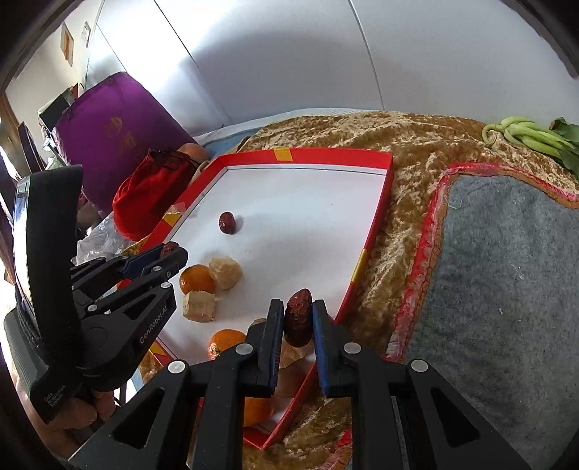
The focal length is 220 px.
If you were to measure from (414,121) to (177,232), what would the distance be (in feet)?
1.196

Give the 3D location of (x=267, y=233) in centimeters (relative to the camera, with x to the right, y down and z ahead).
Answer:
(-2.7, -1.5, 21.5)

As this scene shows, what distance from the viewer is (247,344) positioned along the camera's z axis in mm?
78

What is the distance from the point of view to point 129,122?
294 mm

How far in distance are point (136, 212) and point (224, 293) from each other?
0.702 ft

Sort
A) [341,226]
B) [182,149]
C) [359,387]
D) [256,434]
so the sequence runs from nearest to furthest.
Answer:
[359,387] < [256,434] < [341,226] < [182,149]

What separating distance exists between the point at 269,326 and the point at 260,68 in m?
0.446

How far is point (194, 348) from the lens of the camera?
16.7 cm

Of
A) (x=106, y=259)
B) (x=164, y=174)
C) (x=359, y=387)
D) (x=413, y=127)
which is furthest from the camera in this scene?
(x=106, y=259)

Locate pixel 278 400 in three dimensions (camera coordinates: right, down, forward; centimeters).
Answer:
(-1.1, 9.9, 12.0)

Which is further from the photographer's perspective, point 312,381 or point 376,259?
point 376,259

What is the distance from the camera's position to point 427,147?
0.195 m

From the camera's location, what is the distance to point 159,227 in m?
0.262

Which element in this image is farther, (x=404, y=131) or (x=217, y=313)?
(x=404, y=131)

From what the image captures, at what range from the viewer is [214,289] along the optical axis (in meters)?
0.190

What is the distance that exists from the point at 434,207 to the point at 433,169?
6.1cm

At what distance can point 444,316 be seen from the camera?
0.118m

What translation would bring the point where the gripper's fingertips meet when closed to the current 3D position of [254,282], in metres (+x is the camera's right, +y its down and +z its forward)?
(-0.036, -0.007, 0.057)

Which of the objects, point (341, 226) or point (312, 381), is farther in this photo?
point (341, 226)

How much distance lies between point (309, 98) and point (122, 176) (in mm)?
401

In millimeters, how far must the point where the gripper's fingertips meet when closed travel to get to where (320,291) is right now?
38

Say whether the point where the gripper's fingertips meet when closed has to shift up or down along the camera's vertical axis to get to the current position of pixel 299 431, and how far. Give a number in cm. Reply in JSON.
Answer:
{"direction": "down", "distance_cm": 8.0}

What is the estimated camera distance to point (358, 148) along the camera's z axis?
0.786 ft

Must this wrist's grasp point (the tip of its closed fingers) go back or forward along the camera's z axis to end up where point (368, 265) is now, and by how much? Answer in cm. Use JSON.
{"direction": "forward", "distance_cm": 3.0}

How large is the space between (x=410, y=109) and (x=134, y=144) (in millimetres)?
505

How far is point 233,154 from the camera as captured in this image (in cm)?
30.5

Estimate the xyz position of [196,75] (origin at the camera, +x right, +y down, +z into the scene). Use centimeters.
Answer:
(-24.4, -42.7, 38.6)
